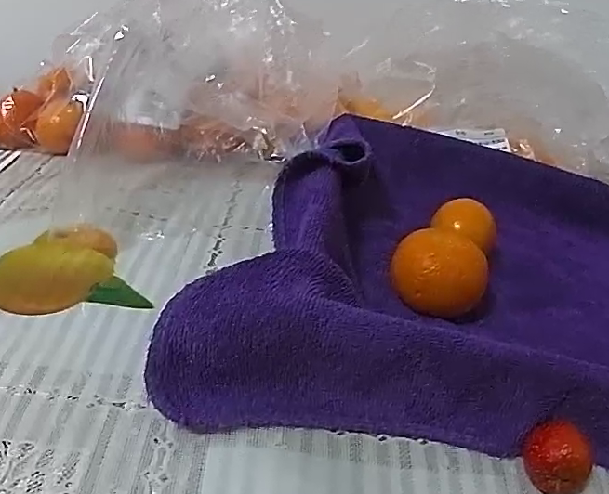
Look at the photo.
Point to a red fruit, then give the depth in m.
(559, 458), 0.152 m
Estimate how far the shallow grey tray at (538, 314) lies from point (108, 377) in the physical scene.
no shallow grey tray visible
What's the camera's distance to point (453, 450)?
0.171 m
